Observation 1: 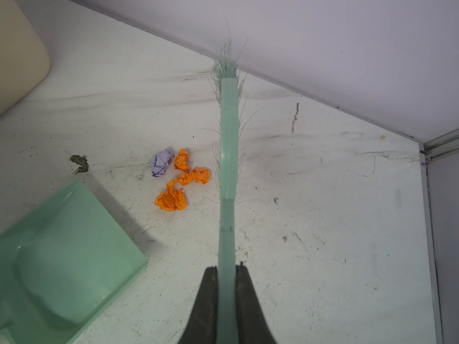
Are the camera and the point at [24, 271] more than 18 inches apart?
Nope
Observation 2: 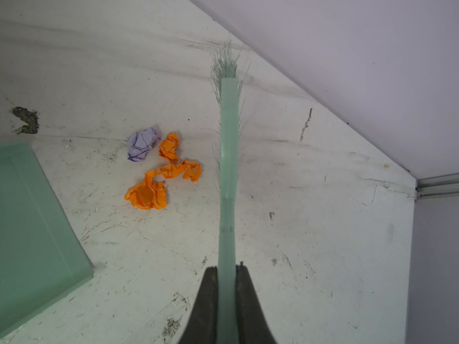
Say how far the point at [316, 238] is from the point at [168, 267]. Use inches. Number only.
8.4
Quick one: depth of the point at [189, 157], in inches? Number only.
9.8
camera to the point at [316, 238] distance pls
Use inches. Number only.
11.7
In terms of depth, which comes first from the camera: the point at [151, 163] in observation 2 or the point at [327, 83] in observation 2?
point at [151, 163] in observation 2
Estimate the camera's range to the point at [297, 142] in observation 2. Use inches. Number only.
12.6
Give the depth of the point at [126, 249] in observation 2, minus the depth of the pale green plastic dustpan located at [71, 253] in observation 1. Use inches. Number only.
-1.5
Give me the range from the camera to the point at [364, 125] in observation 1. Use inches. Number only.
16.1
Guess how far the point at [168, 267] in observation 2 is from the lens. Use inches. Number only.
8.5
